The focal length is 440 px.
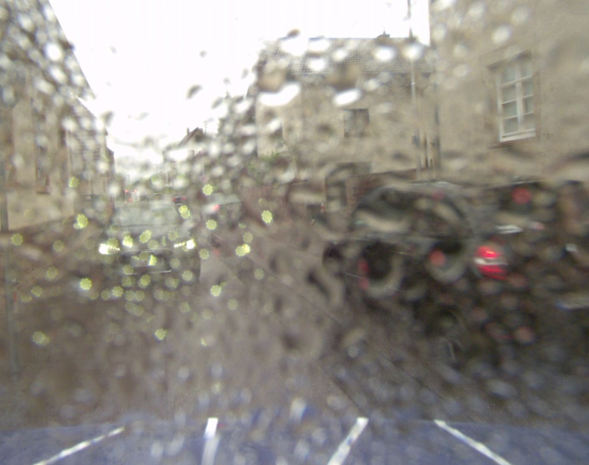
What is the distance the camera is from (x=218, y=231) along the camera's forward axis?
17724 millimetres

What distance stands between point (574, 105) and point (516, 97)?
5.10 ft

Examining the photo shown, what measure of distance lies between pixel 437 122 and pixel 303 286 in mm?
5468

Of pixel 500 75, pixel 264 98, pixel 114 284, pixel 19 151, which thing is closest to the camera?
pixel 114 284

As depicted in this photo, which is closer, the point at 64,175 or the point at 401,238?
the point at 401,238

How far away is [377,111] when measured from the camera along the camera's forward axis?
2190 cm

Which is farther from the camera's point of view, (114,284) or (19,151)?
(19,151)

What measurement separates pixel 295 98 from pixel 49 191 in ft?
45.9

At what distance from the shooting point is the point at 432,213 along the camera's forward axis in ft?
13.5

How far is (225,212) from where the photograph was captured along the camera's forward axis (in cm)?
1763

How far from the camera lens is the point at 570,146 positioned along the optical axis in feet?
25.2

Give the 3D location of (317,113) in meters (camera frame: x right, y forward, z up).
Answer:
(0.90, 20.89, 5.59)

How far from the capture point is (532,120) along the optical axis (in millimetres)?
8583

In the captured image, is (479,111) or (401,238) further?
(479,111)

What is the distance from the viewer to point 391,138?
73.1 feet

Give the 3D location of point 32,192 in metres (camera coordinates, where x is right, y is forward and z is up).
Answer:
(-5.53, 8.42, 0.81)

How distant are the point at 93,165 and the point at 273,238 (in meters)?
14.6

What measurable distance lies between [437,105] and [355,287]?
6700 mm

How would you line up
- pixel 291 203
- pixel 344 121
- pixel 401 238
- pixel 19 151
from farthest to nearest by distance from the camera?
1. pixel 344 121
2. pixel 291 203
3. pixel 19 151
4. pixel 401 238

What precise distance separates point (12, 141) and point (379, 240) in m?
6.65

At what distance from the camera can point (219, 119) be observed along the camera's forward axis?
29278 mm

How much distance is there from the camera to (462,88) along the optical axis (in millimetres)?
9854

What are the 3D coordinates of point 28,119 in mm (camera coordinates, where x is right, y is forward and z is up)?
(-5619, 8318, 2354)
